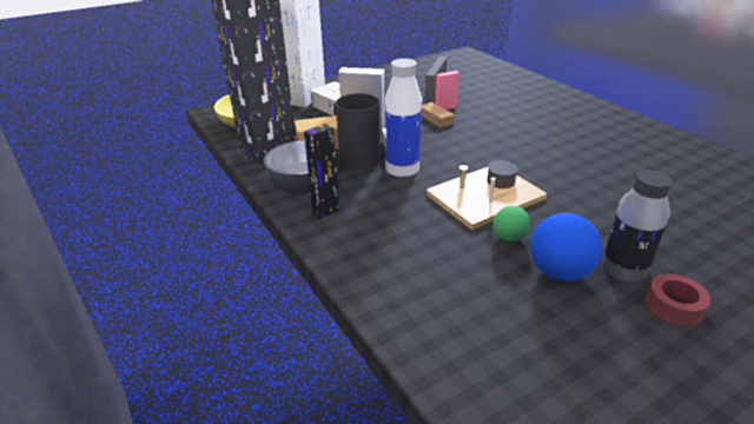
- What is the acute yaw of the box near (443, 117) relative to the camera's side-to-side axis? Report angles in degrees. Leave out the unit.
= 59
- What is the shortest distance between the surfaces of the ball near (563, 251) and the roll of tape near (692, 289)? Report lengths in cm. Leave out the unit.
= 4.9
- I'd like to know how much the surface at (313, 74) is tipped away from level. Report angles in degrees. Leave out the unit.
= 90
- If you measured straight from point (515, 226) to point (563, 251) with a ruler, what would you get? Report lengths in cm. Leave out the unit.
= 7.5
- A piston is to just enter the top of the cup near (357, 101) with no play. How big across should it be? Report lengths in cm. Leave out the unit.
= 5.6
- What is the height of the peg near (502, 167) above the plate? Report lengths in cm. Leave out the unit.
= 2.0
